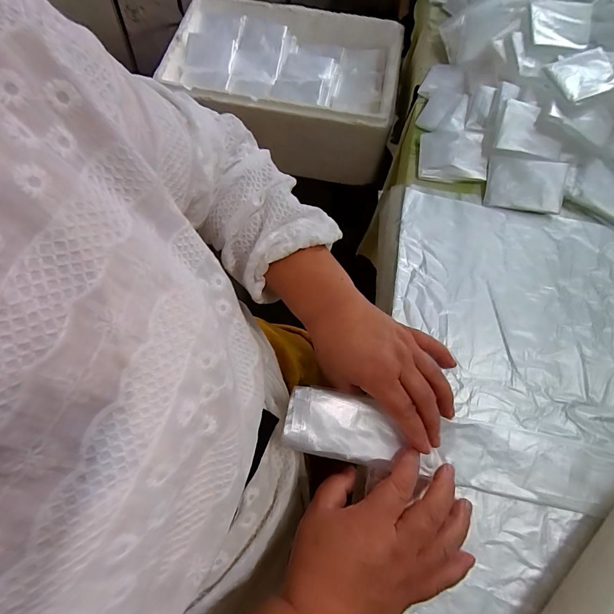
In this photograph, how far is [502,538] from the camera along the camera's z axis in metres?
0.323

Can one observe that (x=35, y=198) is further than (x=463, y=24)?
No

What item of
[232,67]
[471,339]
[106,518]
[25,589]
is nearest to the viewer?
[25,589]

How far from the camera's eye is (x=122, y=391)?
20.0cm

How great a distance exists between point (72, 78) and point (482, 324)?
406 millimetres

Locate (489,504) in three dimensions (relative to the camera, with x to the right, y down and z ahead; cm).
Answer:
(16.9, 18.2, 33.2)

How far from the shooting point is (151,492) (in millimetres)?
202

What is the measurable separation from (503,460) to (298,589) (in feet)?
0.704

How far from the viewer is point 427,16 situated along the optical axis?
0.589 meters

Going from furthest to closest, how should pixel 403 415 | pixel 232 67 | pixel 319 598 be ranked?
pixel 232 67
pixel 403 415
pixel 319 598

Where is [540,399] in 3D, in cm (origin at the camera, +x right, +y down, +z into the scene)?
(23.9, 9.4, 36.2)

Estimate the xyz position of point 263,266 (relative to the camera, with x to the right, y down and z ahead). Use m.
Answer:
(-0.041, -0.039, 0.330)

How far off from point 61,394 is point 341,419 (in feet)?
0.749

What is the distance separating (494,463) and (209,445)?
265 mm

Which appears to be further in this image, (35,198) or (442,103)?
(442,103)

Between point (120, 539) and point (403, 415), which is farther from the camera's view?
point (403, 415)

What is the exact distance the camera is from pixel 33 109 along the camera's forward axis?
6.61 inches

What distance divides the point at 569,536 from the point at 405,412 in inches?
7.19

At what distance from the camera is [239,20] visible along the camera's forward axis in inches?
25.01

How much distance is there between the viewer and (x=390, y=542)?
275 mm

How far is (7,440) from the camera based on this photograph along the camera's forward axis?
0.161 m

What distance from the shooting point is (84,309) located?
18.8cm

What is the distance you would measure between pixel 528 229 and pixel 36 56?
1.573ft
